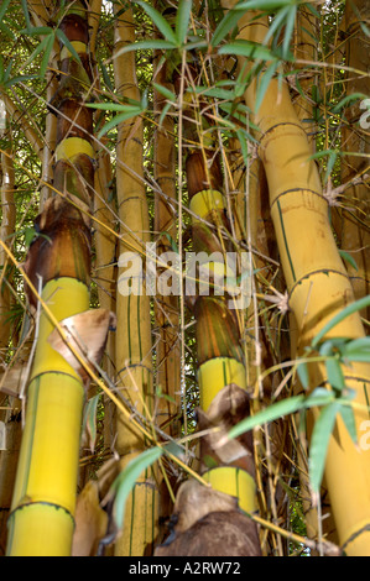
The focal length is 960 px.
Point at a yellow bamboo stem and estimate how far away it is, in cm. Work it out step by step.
Pixel: (50, 439)
Endpoints: (40, 555), (64, 278)
Apparent size = sqrt((64 - 40)**2 + (555 - 278)**2) = 278 px
Physical size ~ 39.5 cm
Depth = focal length * physical size / apparent size = 960 * 39.5 / 278 = 136.4 cm
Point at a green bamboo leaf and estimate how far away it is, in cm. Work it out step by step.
Pixel: (282, 411)
Endpoints: (228, 434), (331, 392)
Apparent size = sqrt((331 - 228)**2 + (434 - 392)**2) = 111 px
Physical size ~ 14.3 cm
Depth = focal length * physical size / apparent size = 960 * 14.3 / 111 = 123.7 cm
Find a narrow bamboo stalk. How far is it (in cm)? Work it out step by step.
Pixel: (133, 307)
Endpoints: (129, 10), (136, 555)
Apparent size = sqrt((136 - 129)**2 + (555 - 10)**2) = 545 px
Physical size ~ 105.0 cm
Depth = focal length * physical size / apparent size = 960 * 105.0 / 545 = 185.0 cm
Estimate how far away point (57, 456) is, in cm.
135.5
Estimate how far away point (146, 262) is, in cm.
194.8
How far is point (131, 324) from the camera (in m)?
1.849
